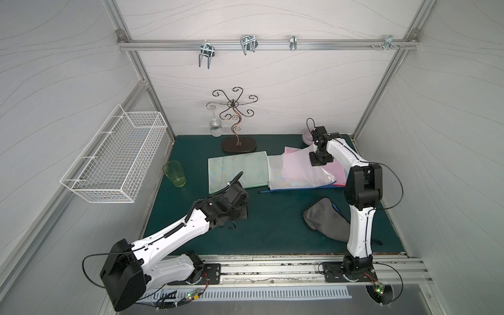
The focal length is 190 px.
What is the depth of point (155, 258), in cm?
42.9
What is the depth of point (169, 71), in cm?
93.6
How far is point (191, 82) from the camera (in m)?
0.982
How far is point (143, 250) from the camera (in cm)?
42.8
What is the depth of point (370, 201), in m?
0.594
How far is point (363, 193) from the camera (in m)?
0.584
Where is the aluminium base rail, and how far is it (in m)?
(252, 271), 0.765 m
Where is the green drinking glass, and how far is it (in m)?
(173, 169), 0.963 m
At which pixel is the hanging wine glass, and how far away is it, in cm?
(215, 124), 98.0 cm
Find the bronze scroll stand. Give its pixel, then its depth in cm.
(236, 144), 117.7 cm
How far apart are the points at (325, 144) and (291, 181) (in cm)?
32.5
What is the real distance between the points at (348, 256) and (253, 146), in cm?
72.9
